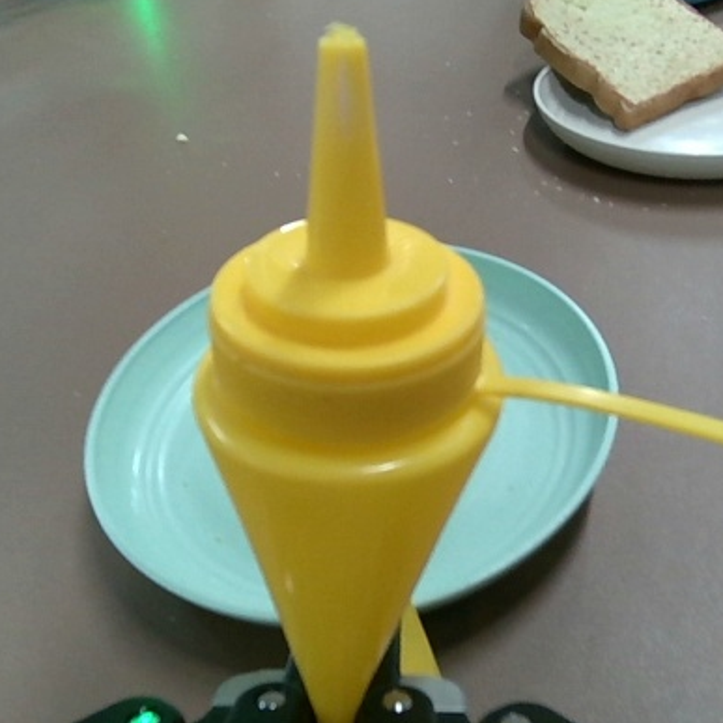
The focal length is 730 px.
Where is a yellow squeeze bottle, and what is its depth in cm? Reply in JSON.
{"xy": [344, 415], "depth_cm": 9.5}
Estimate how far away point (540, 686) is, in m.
0.208
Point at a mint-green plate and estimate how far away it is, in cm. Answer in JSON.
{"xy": [157, 494], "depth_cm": 25.2}
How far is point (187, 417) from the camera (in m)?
0.285
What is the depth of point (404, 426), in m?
0.098
